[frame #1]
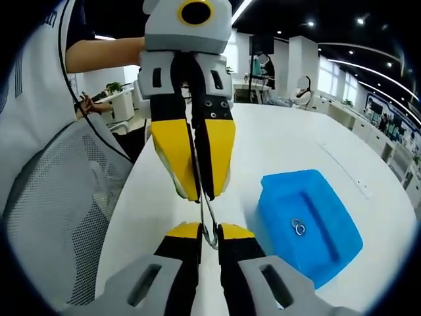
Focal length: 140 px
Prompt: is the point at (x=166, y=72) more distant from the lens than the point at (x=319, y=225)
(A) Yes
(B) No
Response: (B) No

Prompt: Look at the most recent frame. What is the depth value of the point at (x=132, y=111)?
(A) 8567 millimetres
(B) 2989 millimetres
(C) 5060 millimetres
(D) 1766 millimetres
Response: (B) 2989 millimetres

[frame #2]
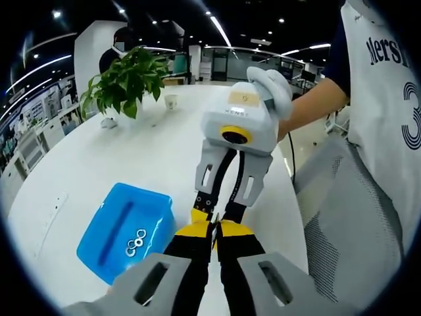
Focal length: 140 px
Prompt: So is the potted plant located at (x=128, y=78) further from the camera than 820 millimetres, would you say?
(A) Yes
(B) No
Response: (B) No

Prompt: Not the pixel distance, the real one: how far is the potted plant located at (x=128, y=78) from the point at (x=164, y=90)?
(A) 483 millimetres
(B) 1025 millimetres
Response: (B) 1025 millimetres

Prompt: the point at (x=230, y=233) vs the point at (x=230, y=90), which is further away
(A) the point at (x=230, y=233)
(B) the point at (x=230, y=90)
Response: (B) the point at (x=230, y=90)

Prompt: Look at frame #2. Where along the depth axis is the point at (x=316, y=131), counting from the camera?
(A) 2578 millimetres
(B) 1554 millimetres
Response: (A) 2578 millimetres

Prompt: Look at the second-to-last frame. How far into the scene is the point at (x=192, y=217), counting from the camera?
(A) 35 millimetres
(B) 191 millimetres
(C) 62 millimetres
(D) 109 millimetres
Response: (B) 191 millimetres

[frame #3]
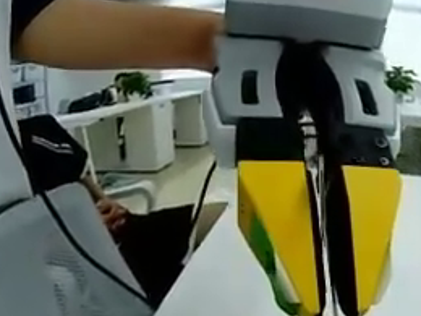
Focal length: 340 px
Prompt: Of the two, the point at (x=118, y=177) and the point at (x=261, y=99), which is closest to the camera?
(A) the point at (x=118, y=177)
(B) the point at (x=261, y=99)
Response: (B) the point at (x=261, y=99)

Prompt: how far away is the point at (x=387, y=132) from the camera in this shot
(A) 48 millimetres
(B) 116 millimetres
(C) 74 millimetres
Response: (B) 116 millimetres

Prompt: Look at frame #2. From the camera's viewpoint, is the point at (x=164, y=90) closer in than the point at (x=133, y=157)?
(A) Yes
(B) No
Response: (B) No

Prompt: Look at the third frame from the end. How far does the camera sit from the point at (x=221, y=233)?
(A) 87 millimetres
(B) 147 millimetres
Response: (A) 87 millimetres

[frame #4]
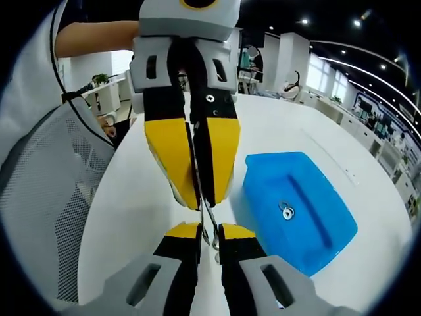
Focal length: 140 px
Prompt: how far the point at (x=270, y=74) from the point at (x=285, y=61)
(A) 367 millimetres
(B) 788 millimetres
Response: (B) 788 millimetres

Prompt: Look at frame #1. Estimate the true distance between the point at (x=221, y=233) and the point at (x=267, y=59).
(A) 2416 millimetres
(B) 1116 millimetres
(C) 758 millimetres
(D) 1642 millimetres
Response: (A) 2416 millimetres

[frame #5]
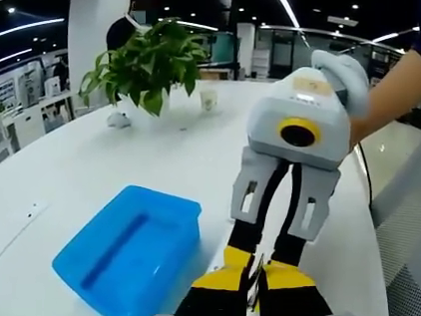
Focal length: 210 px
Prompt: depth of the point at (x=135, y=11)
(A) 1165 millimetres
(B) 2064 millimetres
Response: (A) 1165 millimetres

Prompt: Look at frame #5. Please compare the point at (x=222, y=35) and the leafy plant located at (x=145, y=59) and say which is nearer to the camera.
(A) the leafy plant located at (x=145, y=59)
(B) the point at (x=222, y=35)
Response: (A) the leafy plant located at (x=145, y=59)

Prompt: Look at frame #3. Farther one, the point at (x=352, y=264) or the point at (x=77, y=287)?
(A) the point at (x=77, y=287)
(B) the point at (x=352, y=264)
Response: (A) the point at (x=77, y=287)

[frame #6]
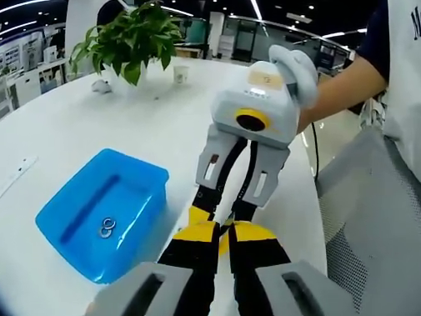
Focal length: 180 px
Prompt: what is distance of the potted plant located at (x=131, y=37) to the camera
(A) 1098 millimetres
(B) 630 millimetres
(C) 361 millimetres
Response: (C) 361 millimetres

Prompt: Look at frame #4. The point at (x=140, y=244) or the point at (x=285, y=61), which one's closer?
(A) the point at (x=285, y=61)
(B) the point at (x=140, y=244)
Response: (B) the point at (x=140, y=244)

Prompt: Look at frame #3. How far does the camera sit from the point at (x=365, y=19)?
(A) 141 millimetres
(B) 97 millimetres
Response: (A) 141 millimetres

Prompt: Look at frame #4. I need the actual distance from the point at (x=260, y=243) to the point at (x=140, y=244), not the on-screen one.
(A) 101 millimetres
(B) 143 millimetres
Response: (B) 143 millimetres

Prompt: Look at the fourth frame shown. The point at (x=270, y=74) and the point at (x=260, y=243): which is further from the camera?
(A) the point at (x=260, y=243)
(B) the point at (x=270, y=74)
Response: (B) the point at (x=270, y=74)

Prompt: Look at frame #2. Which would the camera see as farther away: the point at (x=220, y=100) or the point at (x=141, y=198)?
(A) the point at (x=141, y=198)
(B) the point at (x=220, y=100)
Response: (A) the point at (x=141, y=198)

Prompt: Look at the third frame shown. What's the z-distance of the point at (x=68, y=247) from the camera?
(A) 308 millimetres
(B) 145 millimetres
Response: (A) 308 millimetres

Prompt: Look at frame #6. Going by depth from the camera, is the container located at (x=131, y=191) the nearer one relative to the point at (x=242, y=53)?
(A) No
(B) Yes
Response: (B) Yes

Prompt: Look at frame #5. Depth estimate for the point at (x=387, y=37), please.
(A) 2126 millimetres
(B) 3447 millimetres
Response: (B) 3447 millimetres

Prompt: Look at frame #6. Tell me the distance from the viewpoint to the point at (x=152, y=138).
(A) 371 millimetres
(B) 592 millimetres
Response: (A) 371 millimetres

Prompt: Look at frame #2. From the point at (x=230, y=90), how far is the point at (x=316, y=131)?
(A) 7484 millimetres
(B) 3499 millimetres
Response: (B) 3499 millimetres

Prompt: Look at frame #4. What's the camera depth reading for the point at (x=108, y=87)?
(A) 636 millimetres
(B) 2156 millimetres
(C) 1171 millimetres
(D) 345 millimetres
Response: (B) 2156 millimetres

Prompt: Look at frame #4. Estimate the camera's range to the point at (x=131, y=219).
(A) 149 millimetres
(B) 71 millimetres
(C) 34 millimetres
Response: (A) 149 millimetres

